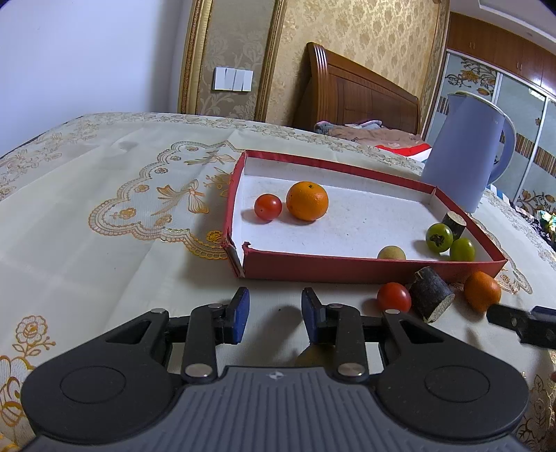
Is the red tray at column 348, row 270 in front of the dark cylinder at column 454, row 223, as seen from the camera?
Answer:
yes
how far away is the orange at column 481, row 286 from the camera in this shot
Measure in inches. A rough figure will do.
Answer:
Estimated at 7 inches.
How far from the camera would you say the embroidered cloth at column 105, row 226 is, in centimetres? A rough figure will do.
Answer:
Roughly 20 centimetres.
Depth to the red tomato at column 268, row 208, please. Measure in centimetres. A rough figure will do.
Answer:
It's about 24 centimetres away.
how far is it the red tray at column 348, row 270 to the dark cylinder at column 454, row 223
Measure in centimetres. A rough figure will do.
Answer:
That's roughly 20 centimetres.
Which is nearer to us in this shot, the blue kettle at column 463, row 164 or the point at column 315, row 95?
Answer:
The blue kettle at column 463, row 164.
